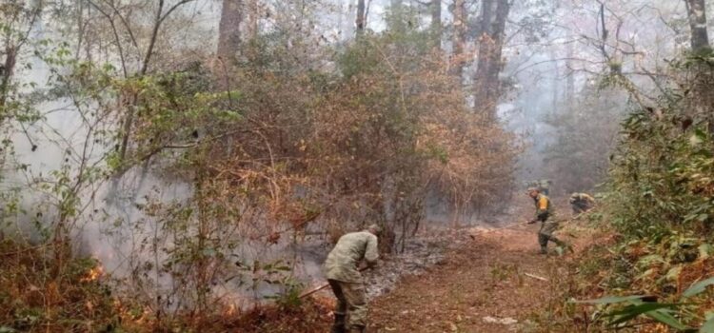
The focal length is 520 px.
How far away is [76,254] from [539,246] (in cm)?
1050

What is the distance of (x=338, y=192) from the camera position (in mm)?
10164

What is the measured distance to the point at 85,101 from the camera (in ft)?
24.0

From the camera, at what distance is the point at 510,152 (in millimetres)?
17391

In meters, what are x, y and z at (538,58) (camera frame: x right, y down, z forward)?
(20.75, -12.36, 59.38)

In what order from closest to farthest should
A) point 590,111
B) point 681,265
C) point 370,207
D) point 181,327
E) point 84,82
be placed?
point 681,265 < point 181,327 < point 84,82 < point 370,207 < point 590,111

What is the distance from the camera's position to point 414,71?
13117 millimetres

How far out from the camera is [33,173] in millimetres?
11047

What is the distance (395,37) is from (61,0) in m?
8.20

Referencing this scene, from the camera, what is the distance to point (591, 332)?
513 cm

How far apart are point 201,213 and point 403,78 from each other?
22.8 ft

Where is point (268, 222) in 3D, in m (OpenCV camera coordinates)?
(-1.25, 0.79, 7.37)

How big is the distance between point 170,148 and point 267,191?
1705 mm

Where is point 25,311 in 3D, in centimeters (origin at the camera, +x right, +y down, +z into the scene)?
(-366, 160, 573)

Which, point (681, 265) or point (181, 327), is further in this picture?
point (181, 327)

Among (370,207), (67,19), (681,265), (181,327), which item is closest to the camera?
(681,265)

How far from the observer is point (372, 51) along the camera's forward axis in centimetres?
1217

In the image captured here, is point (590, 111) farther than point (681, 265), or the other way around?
point (590, 111)

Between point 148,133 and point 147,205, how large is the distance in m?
1.05

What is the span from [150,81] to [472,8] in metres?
26.0

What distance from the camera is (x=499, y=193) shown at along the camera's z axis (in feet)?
62.5

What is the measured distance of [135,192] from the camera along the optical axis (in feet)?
31.4
